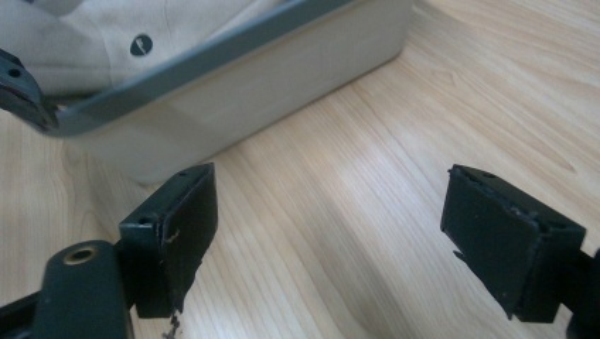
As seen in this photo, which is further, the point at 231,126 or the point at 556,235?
the point at 231,126

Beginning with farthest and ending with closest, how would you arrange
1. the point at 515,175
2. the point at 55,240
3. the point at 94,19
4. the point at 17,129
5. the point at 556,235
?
the point at 17,129 → the point at 55,240 → the point at 515,175 → the point at 94,19 → the point at 556,235

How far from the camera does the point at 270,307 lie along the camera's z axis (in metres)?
0.171

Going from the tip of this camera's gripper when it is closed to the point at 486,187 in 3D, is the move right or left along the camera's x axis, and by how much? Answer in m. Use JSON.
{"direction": "right", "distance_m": 0.039}

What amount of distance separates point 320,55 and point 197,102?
0.277ft

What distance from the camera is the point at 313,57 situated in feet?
0.653

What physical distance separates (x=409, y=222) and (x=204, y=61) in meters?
0.146

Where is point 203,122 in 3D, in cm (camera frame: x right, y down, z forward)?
(-6.1, -3.0, 19.5)

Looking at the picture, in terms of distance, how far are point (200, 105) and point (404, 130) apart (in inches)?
5.37

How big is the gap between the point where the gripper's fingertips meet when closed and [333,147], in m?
0.108

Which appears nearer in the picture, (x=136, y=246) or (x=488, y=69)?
(x=136, y=246)

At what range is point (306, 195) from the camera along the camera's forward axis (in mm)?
202

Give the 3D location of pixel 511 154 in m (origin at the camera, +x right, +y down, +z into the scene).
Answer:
(0.134, -0.009, 0.193)

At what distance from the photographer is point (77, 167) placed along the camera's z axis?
9.74 inches

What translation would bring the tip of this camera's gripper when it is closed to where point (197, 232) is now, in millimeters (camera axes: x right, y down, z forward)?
(-36, 10, -31)

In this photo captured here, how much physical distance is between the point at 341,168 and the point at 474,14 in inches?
7.39

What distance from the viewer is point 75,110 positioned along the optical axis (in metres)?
0.147

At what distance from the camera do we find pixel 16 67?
0.101 metres

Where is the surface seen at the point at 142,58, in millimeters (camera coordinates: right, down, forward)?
(-84, -59, 163)

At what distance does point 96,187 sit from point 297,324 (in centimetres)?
18.3

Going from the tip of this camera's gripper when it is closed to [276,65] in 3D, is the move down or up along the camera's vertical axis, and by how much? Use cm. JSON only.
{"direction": "up", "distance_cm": 7.0}

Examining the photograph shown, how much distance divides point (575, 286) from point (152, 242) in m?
0.086

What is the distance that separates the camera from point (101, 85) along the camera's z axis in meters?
0.156

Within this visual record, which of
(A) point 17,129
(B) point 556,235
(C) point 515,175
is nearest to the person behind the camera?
(B) point 556,235

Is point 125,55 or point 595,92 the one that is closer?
point 125,55

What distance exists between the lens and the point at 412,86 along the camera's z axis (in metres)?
0.233

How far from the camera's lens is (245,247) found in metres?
0.191
